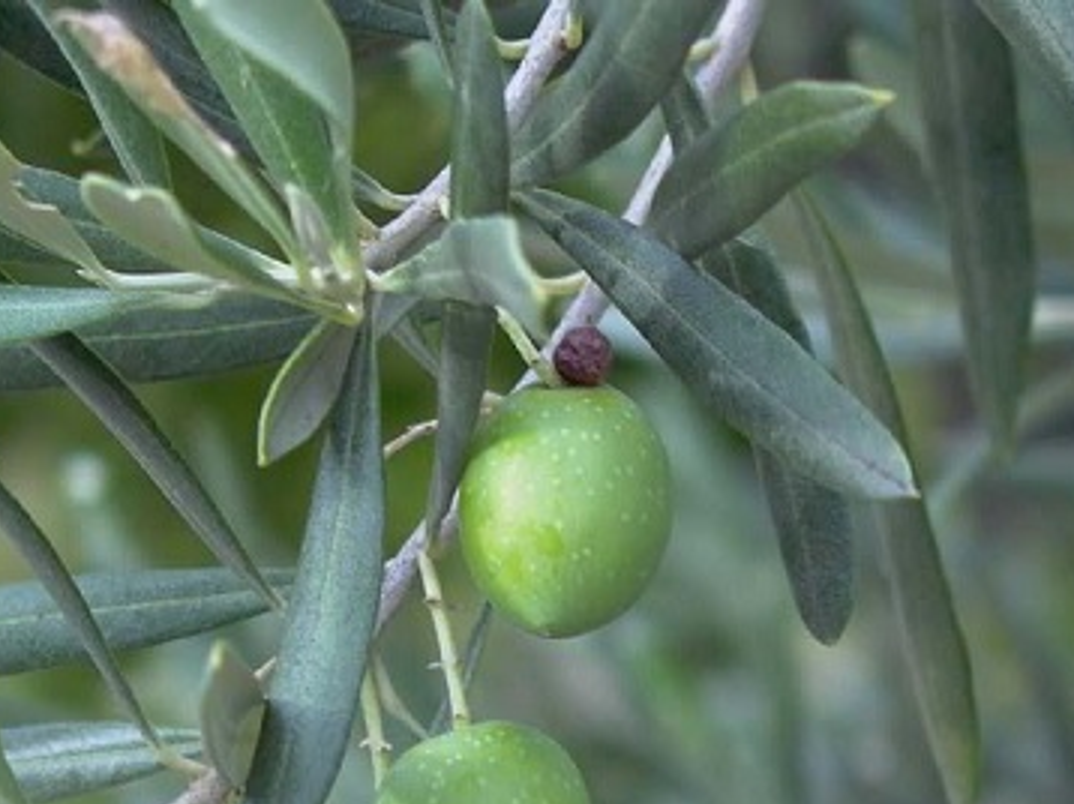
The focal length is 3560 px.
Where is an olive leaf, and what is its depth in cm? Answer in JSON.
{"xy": [319, 652], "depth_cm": 29.5}
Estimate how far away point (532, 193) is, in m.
0.305
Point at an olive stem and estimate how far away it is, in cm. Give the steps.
Location: (445, 640)
Edge pixels: (424, 550), (463, 727)
Span in the image = √((463 - 424)² + (727 - 550)²) = 181 px
True span ≈ 1.6 cm
Distance from the camera = focal length × true span / span in the image = 3560 × 1.6 / 181 = 31.5 cm
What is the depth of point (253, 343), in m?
0.325
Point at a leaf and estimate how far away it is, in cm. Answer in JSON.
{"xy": [904, 547], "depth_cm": 35.0}
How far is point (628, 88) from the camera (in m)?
0.290
